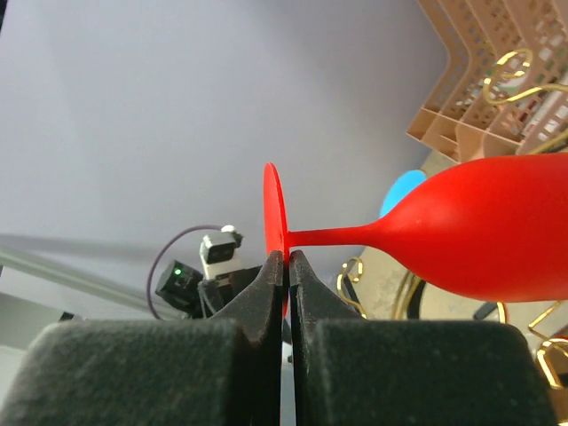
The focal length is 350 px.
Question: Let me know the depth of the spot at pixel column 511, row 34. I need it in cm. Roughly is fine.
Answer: 57

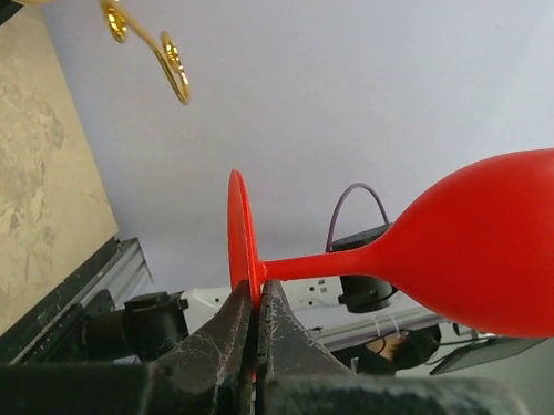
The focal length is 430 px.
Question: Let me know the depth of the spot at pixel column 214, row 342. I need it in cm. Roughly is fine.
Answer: 9

